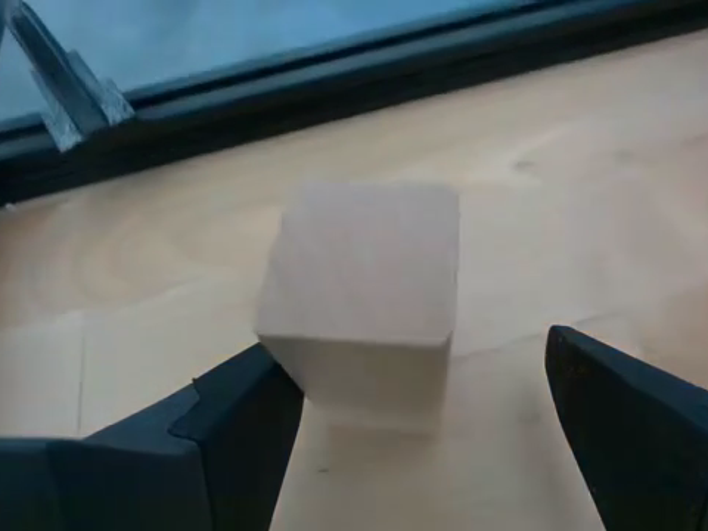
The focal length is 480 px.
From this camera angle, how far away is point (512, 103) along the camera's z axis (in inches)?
6.70

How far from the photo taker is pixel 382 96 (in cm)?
17.4

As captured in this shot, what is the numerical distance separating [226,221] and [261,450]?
96 mm

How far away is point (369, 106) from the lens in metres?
0.175

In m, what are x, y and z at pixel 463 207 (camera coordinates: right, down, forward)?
(0.036, -0.019, 0.153)

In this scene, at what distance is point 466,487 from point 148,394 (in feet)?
0.292

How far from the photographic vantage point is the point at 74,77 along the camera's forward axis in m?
0.164

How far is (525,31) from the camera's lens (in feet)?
0.549

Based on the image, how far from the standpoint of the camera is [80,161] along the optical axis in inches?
6.64

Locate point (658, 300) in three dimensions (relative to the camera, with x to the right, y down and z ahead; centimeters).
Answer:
(8.5, 1.0, 12.7)

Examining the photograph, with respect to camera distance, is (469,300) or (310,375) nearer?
(310,375)

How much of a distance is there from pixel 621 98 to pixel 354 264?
14.4 cm

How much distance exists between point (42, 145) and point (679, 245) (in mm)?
204

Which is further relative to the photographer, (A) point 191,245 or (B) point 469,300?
(A) point 191,245

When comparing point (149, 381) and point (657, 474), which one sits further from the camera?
point (149, 381)

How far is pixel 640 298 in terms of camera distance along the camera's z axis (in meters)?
0.129

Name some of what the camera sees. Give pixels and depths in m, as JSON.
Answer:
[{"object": "tan wooden cube", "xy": [363, 301], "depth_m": 0.072}, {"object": "black frame rail", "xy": [348, 74], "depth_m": 0.166}]

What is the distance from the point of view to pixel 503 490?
0.371 feet
